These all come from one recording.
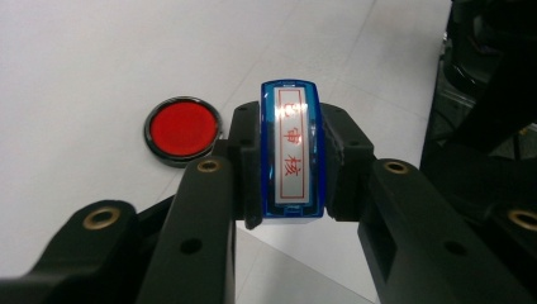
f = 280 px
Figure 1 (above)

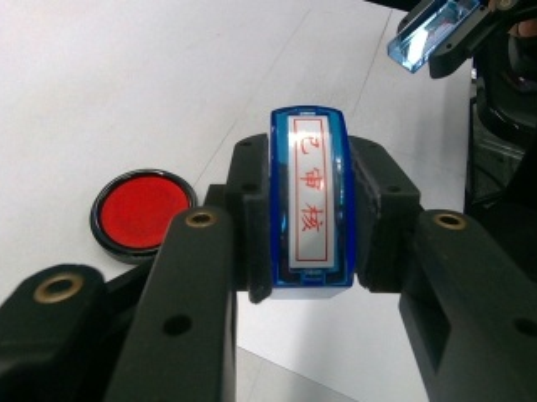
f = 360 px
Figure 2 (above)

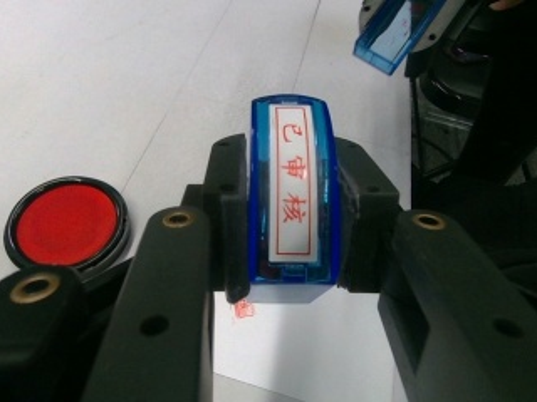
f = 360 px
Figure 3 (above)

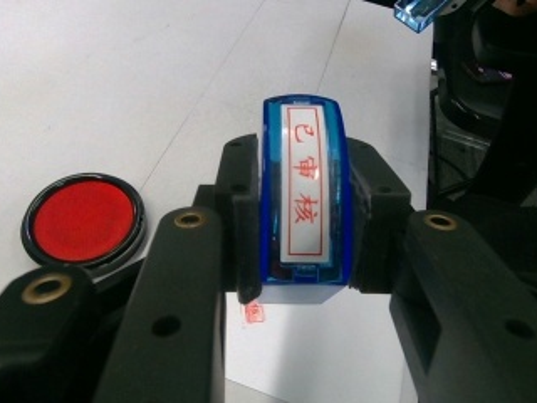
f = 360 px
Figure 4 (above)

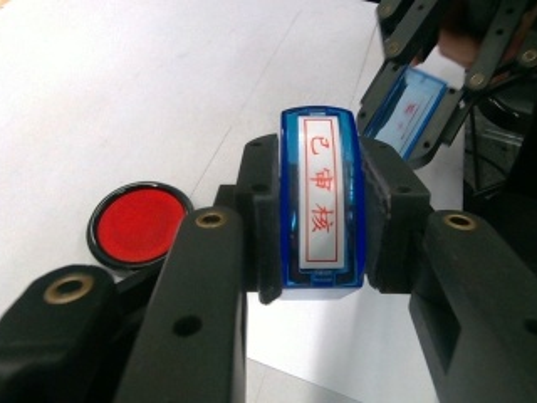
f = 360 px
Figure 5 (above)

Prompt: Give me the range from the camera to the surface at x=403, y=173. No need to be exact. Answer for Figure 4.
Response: 29 cm

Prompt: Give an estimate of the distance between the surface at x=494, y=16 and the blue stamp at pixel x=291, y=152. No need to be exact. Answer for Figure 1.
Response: 30 cm

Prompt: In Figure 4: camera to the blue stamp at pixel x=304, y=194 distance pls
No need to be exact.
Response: 10 cm

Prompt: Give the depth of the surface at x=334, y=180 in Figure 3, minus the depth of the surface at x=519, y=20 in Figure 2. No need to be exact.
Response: -10 cm

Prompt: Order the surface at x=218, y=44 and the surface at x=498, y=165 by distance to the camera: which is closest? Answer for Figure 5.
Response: the surface at x=218, y=44

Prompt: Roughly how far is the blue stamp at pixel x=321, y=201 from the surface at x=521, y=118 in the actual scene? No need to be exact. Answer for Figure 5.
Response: 79 cm

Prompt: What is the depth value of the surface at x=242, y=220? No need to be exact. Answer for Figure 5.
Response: 8 cm

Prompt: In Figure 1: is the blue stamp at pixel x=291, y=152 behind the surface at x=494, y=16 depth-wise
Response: no

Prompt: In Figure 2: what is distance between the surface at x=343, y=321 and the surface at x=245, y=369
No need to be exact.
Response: 6 cm

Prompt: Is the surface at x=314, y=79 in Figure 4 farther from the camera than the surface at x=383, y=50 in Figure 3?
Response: yes

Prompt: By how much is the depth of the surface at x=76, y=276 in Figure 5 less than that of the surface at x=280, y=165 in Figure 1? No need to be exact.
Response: 3 cm

